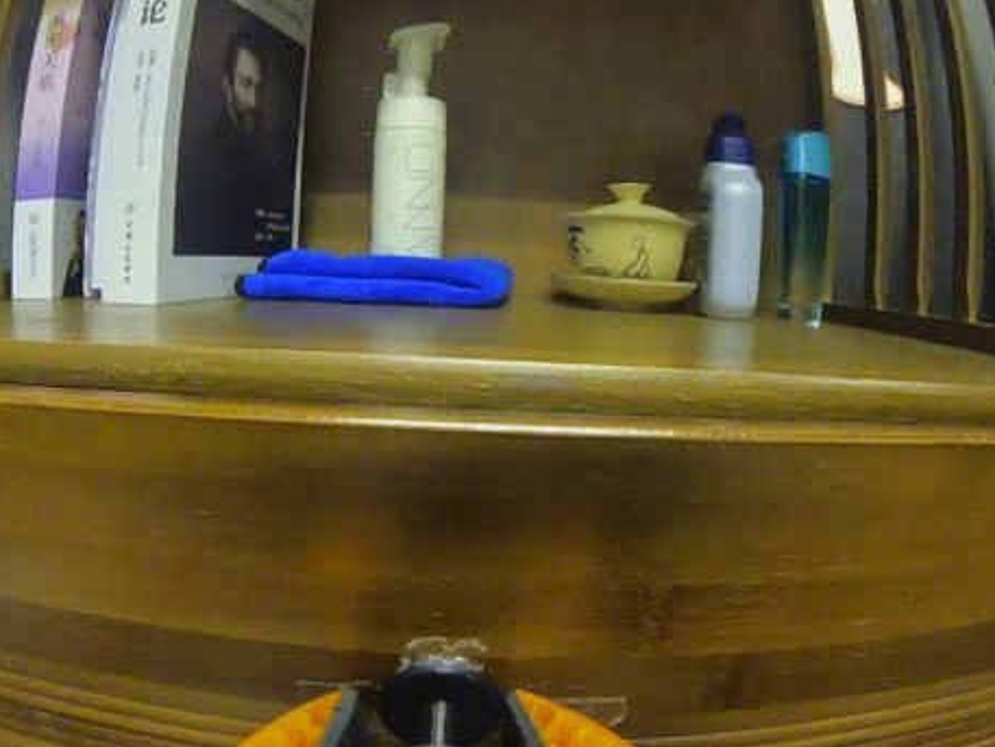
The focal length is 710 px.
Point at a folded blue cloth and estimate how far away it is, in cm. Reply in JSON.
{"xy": [373, 277], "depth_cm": 36.4}
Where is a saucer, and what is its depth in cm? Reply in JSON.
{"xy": [628, 295], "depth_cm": 38.0}
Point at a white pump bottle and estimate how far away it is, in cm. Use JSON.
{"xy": [412, 147], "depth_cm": 38.8}
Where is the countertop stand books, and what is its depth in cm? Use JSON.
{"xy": [194, 109], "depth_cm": 31.4}
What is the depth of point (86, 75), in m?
0.330
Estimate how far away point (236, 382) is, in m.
0.166
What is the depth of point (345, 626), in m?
0.161
